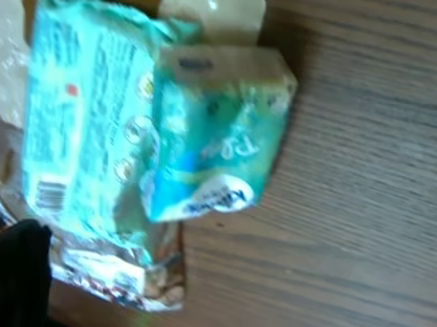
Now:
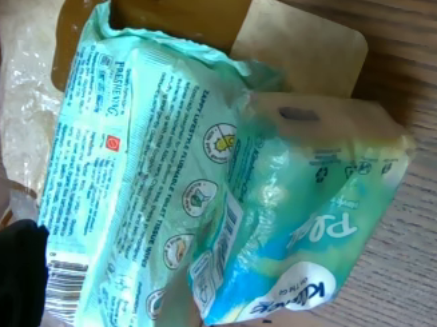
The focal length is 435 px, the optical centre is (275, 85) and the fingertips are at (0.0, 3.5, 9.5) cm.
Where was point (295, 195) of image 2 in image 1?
[193, 124]
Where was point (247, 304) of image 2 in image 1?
[177, 205]
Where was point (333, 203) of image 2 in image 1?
[234, 129]
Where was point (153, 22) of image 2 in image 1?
out of view
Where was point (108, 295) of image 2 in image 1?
[81, 204]
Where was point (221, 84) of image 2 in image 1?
[145, 40]
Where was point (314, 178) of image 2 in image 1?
[206, 111]
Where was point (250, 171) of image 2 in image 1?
[160, 108]
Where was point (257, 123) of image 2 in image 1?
[161, 72]
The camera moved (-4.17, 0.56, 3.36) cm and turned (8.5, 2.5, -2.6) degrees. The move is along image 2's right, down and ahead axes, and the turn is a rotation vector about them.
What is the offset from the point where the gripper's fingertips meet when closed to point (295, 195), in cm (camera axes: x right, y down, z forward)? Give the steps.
In image 1: (193, 124)
Lens distortion: small
Without the rotation = (193, 124) rotated by (-8.5, -2.5, 2.6) degrees = (168, 187)
Parallax in x = 168 − 295 = -127 px
Pixels from centre = 168 − 275 = -107 px
Depth = (focal length × move right − pixels from centre × move ahead) ÷ parallax = (435 × (-4.17) − (-107) × 3.36) ÷ (-127) = (-1813.95 − (-359.52)) ÷ (-127) = -1454.43 ÷ (-127) = 11.5 cm
Right of the camera = (x − centre x) × depth ÷ focal length = (295 − 275) × 11.5 ÷ 435 = 0.5 cm
Down from the camera = (y − centre y) × depth ÷ focal length = (195 − 85) × 11.5 ÷ 435 = 2.9 cm
From the fingertips = (right, down, depth) − fingertips = (0.5, 2.9, 11.5) − (0.0, 3.5, 9.5) = (0.5, -0.6, 2.0) cm
Between the fingers? no
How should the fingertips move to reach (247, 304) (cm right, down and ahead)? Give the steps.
In image 1: (177, 205)
Lens distortion: small
Without the rotation = (177, 205) rotated by (-8.5, -2.5, 2.6) degrees = (144, 274)
Parallax in x = 144 − 247 = -103 px
Pixels from centre = 144 − 275 = -131 px
Depth = (focal length × move right − pixels from centre × move ahead) ÷ parallax = (435 × (-4.17) − (-131) × 3.36) ÷ (-103) = (-1813.95 − (-440.16)) ÷ (-103) = -1373.79 ÷ (-103) = 13.3 cm
Right of the camera = (x − centre x) × depth ÷ focal length = (247 − 275) × 13.3 ÷ 435 = -0.9 cm
Down from the camera = (y − centre y) × depth ÷ focal length = (304 − 85) × 13.3 ÷ 435 = 6.7 cm
From the fingertips = (right, down, depth) − fingertips = (-0.9, 6.7, 13.3) − (0.0, 3.5, 9.5) = (-0.9, 3.2, 3.8) cm
Between the fingers? no
